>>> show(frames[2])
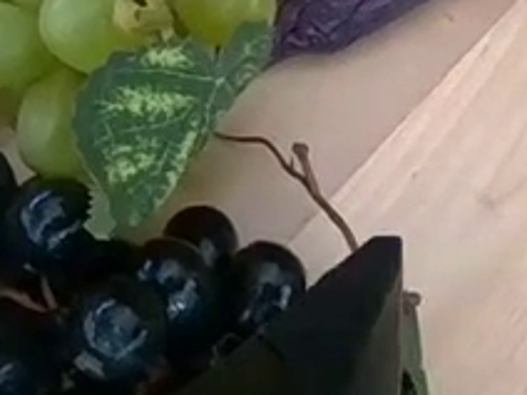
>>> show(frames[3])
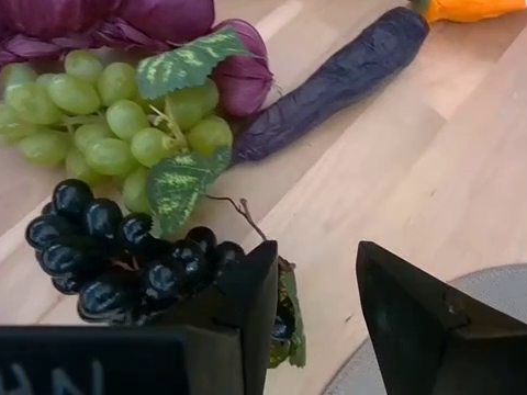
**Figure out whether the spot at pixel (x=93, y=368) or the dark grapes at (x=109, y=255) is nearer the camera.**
The spot at pixel (x=93, y=368).

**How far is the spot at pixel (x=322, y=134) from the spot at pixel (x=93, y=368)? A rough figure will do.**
About 24 cm.

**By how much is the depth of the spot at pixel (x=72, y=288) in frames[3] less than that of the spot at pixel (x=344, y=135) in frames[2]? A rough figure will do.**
7 cm.

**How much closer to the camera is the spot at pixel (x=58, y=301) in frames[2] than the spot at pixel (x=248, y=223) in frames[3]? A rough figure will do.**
5 cm.

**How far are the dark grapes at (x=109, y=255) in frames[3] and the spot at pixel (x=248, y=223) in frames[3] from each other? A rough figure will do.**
About 9 cm.

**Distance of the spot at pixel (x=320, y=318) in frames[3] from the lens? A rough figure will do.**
About 22 cm.

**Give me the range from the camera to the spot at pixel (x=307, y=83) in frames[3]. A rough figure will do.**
About 23 cm.

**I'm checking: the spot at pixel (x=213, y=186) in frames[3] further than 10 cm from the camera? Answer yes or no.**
Yes.

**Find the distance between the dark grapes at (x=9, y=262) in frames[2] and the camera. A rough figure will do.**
About 18 cm.

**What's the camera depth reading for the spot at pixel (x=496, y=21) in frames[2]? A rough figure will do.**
About 25 cm.

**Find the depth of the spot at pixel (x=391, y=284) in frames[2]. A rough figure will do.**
About 9 cm.

